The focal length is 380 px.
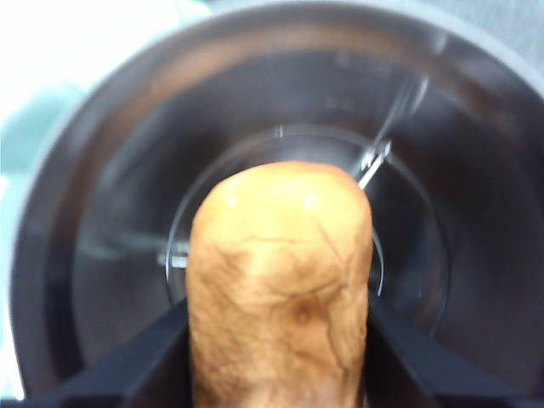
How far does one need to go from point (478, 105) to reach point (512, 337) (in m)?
0.07

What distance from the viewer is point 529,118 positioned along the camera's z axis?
0.11 meters

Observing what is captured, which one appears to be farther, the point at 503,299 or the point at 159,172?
the point at 159,172

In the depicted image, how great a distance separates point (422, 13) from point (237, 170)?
0.08m

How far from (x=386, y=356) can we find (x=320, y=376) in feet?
0.05

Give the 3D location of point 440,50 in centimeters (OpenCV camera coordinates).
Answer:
(4.9, -4.6, 11.6)

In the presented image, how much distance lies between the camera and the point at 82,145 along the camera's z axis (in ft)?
0.39

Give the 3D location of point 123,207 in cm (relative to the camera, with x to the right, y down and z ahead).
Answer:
(-5.3, 0.2, 13.0)

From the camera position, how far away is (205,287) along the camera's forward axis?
85 millimetres

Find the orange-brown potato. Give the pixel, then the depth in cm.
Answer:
[280, 281], 8.0 cm

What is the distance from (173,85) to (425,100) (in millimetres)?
80

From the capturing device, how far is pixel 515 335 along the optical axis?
109mm

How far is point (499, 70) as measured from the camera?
11.5cm

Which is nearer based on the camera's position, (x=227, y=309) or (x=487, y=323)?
(x=227, y=309)

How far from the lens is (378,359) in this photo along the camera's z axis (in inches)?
3.55

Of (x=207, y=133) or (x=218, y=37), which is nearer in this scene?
(x=218, y=37)

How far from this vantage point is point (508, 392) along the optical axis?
6.7cm

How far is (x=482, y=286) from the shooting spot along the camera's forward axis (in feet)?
0.40

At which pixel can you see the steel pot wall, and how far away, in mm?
(459, 170), 127 mm
